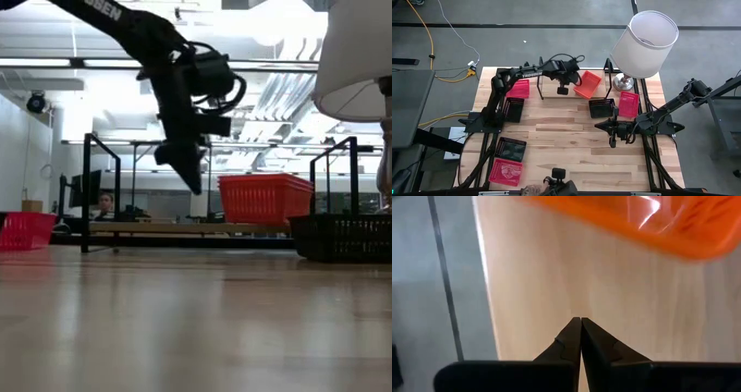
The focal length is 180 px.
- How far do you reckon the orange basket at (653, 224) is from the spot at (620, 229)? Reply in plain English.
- Approximately 0.032 m.
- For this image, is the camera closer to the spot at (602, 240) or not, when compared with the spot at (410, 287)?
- Yes.
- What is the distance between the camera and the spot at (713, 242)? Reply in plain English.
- 0.156 m or so.
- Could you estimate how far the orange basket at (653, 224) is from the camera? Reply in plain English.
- It's roughly 0.169 m from the lens.
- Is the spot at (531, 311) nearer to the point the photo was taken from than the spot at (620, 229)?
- No.
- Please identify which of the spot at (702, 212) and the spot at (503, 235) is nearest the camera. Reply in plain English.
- The spot at (702, 212) is closest.
